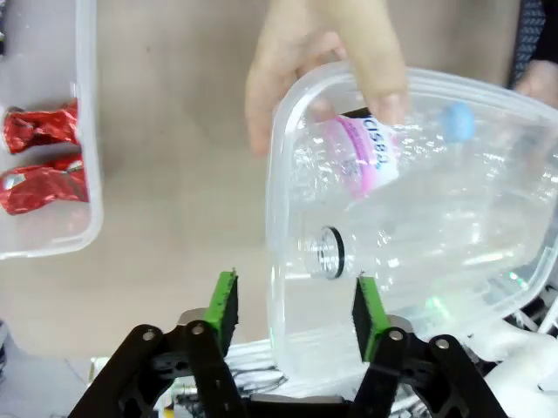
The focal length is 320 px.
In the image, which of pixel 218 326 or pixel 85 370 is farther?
pixel 85 370

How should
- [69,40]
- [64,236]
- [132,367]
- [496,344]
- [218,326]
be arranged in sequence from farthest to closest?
1. [496,344]
2. [64,236]
3. [69,40]
4. [218,326]
5. [132,367]

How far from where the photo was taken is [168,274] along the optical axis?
1.290 feet

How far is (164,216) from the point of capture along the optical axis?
1.177ft

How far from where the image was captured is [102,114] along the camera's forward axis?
290mm

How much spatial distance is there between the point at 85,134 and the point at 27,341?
0.419 m

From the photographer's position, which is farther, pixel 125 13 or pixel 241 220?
pixel 241 220

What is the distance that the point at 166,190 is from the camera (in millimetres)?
346

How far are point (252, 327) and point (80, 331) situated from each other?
27.3 centimetres

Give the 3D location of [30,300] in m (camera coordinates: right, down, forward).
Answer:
(-0.368, 0.128, 0.351)

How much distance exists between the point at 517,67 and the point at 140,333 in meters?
0.608

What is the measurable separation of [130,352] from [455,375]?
11.3 centimetres

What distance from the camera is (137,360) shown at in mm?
92

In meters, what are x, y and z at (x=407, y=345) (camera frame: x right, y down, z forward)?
(0.048, 0.050, 0.105)

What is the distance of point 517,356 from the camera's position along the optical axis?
0.514m

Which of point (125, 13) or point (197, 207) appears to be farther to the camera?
point (197, 207)

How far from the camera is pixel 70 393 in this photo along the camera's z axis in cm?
156.6

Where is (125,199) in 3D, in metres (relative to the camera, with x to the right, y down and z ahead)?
(-0.177, -0.016, 0.337)

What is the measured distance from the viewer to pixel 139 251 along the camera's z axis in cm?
36.8

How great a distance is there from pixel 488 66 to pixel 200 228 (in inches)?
19.36

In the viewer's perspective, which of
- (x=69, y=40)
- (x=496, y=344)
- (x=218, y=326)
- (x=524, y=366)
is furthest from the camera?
(x=496, y=344)

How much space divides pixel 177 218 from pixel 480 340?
0.710 metres

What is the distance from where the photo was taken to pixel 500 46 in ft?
1.210
